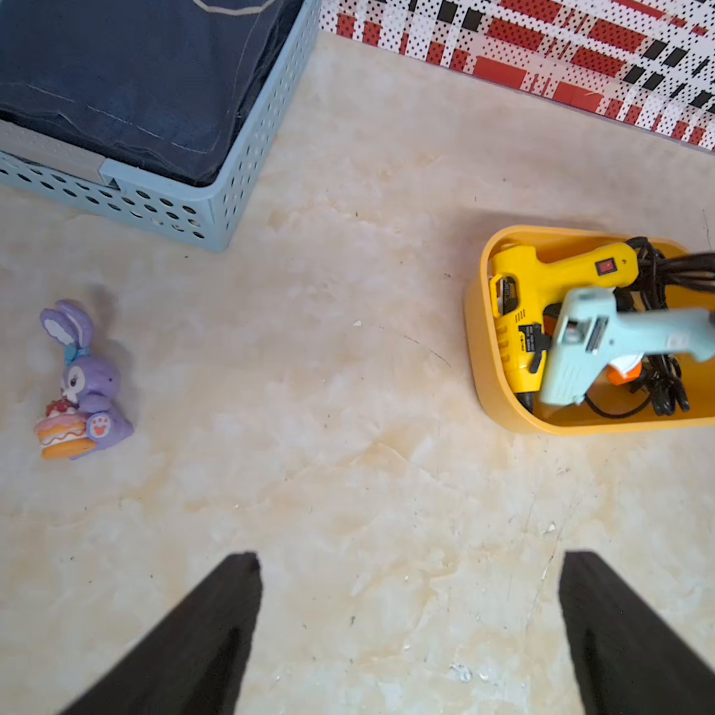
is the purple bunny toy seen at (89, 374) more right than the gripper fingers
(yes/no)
no
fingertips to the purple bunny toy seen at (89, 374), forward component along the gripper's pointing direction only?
Estimated 15.3 centimeters.
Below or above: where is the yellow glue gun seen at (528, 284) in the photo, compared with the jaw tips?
The yellow glue gun seen at (528, 284) appears above the jaw tips in the photo.
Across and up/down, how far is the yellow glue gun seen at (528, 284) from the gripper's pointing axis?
The alignment correction needed for the yellow glue gun seen at (528, 284) in the end effector's frame is 9.2 centimeters to the right and 2.2 centimeters down.
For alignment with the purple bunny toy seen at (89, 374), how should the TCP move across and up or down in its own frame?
It's 19.1 centimeters to the left and 4.4 centimeters down.
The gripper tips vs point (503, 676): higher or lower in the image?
In the image, the gripper tips appear higher than point (503, 676).
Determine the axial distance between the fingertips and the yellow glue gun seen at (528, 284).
23.9 centimeters more.
